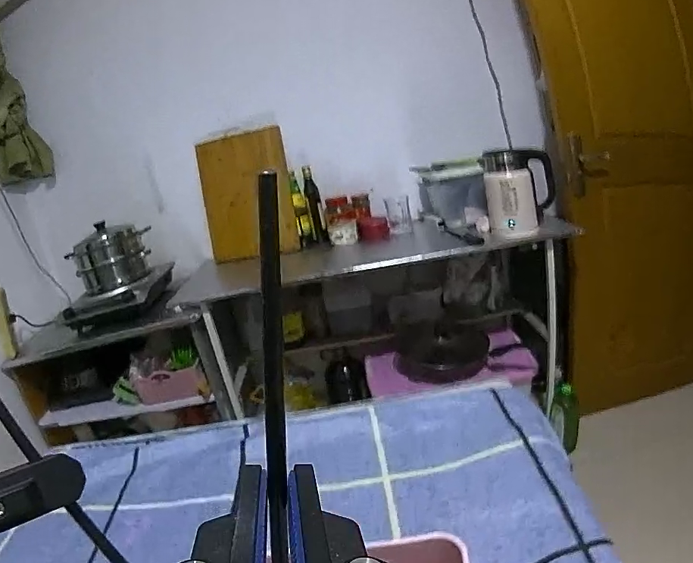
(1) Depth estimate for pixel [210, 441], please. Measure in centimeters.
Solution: Its depth is about 57.3 cm.
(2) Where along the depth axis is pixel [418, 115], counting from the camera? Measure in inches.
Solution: Roughly 61.4 in from the viewpoint.
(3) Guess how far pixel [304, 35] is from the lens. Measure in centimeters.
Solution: About 146.9 cm.
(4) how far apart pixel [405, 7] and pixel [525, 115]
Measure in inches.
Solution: ~22.5 in
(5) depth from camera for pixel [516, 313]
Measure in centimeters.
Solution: Maybe 153.9 cm.
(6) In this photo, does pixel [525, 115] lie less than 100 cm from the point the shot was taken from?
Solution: Nope
